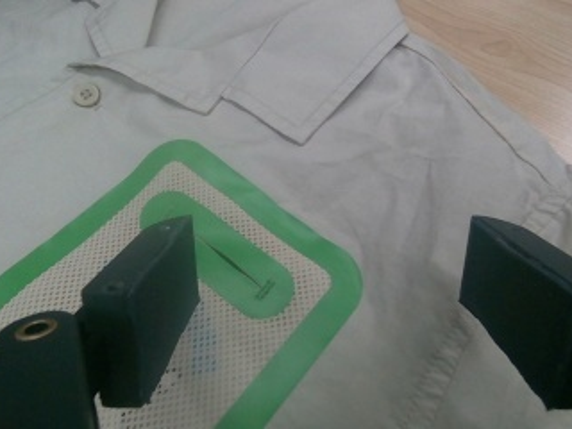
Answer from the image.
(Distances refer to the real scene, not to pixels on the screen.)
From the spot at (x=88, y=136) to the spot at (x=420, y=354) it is 14 centimeters.
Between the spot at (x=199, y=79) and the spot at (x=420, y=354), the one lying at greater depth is the spot at (x=199, y=79).
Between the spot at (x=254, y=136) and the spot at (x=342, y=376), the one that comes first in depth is the spot at (x=342, y=376).
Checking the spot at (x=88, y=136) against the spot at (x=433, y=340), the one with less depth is the spot at (x=433, y=340).
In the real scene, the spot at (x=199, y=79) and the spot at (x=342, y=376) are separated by 13 centimeters, point to point.
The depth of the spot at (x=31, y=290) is 12 centimeters.
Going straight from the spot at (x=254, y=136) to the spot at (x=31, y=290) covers 9 centimeters.
